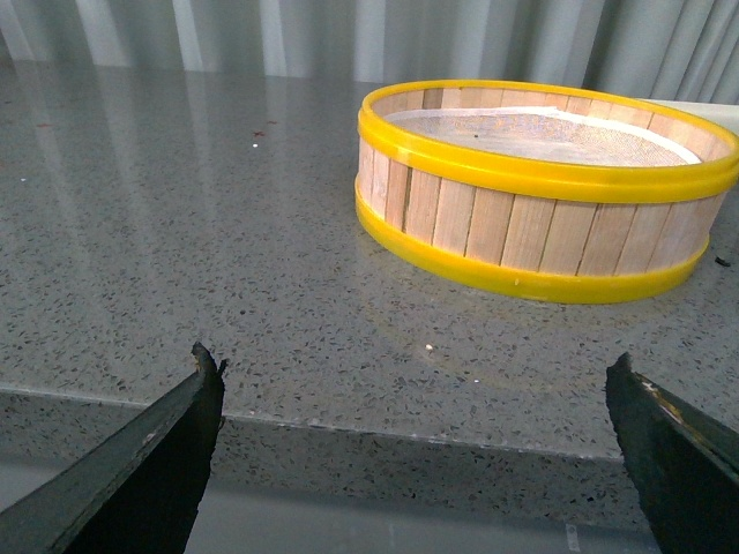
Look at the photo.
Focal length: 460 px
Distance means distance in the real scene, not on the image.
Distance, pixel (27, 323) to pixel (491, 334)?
Approx. 20.0cm.

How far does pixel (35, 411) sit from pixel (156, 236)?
Approx. 12.3cm.

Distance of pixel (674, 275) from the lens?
Approx. 23.1cm.

